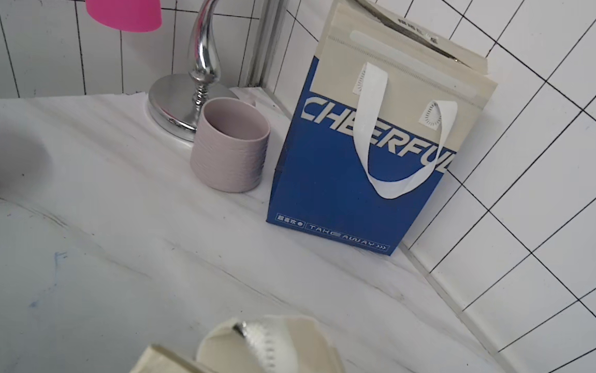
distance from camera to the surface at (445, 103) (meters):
0.381
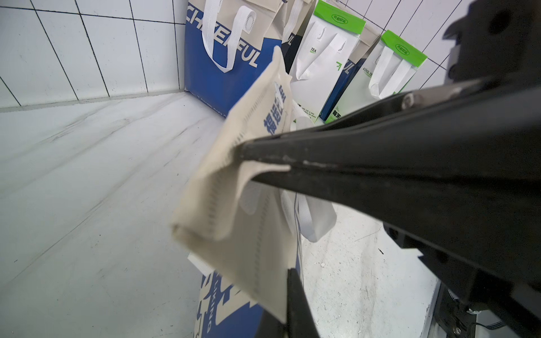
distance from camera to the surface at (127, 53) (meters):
0.410
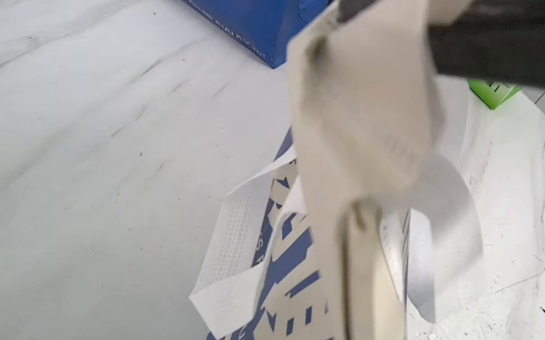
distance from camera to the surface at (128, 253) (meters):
0.319
